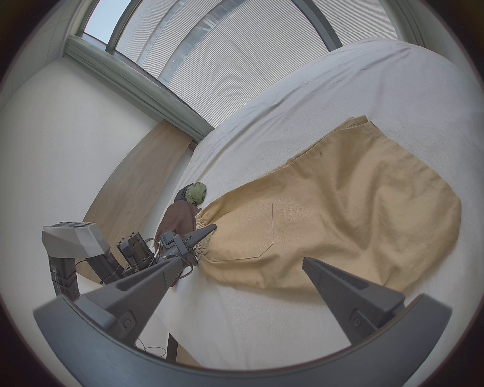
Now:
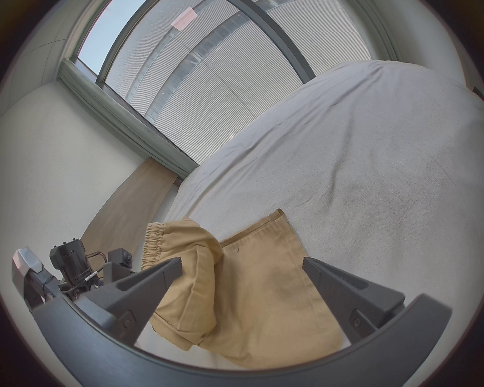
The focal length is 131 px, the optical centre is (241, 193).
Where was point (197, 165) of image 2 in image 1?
[213, 129]
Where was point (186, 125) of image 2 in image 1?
[202, 86]
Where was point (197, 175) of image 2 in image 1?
[214, 136]
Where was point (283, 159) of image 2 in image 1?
[314, 110]
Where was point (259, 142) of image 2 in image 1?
[285, 99]
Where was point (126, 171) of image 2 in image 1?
[140, 133]
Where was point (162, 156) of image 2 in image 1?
[177, 118]
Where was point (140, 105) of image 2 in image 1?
[153, 68]
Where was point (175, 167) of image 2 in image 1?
[190, 129]
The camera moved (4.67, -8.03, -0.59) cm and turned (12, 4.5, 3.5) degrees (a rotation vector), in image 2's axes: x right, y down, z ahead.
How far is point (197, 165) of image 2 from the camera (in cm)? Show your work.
In image 1: (213, 129)
Lens distortion: small
Corrected for the turn = (213, 129) rotated by (-12, -4.5, -3.5) degrees = (202, 161)
Shift in x = 202 − 197 = 5 px, too small to triangulate
Estimated depth ≈ 135.8 cm
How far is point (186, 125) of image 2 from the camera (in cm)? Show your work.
In image 1: (202, 86)
Lens distortion: too large to triangulate
Estimated depth ≈ 115.2 cm
